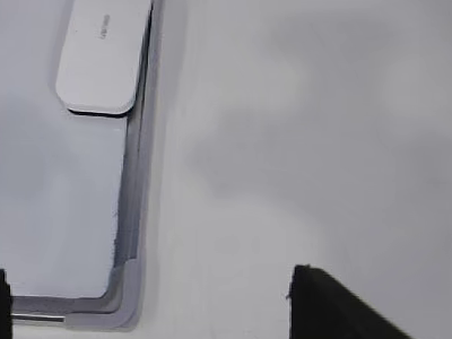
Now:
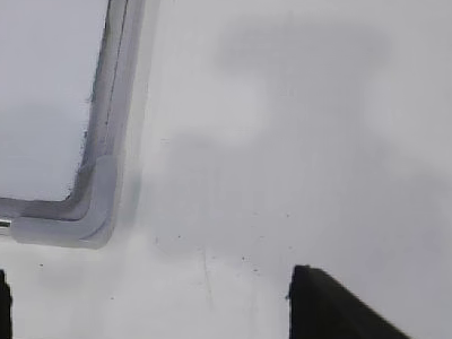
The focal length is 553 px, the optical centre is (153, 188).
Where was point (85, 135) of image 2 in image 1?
[114, 243]
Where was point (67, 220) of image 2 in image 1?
[105, 313]
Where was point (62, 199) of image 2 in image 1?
[100, 296]
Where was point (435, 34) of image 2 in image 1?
[386, 136]
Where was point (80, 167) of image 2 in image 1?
[113, 269]
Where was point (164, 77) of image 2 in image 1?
[172, 188]
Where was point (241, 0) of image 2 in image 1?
[229, 120]
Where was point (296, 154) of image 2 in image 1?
[280, 244]
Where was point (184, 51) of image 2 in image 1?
[187, 165]
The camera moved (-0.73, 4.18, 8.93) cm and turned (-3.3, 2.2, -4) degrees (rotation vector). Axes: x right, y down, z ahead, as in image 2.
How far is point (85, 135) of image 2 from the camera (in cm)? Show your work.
Match in image 1: (114, 243)
Lens distortion: small
With the camera's turn undone = (114, 243) rotated by (3.3, -2.2, 4) degrees = (90, 208)
Disparity in y = 208 - 135 = 73 px
Pixels from centre = 208 - 188 = 20 px
Depth = (focal length * move down - pixels from centre * move ahead) / disparity = (553 * 4.18 - 20 * 8.93) / 73 = (2311.54 - 178.6) / 73 = 2132.94 / 73 = 29.2 cm
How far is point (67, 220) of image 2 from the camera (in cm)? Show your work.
Match in image 1: (105, 313)
Lens distortion: small
With the camera's turn undone = (105, 313) rotated by (3.3, -2.2, 4) degrees = (77, 276)
Disparity in y = 276 - 220 = 56 px
Pixels from centre = 276 - 188 = 88 px
Depth = (focal length * move down - pixels from centre * move ahead) / disparity = (553 * 4.18 - 88 * 8.93) / 56 = (2311.54 - 785.84) / 56 = 1525.7 / 56 = 27.2 cm
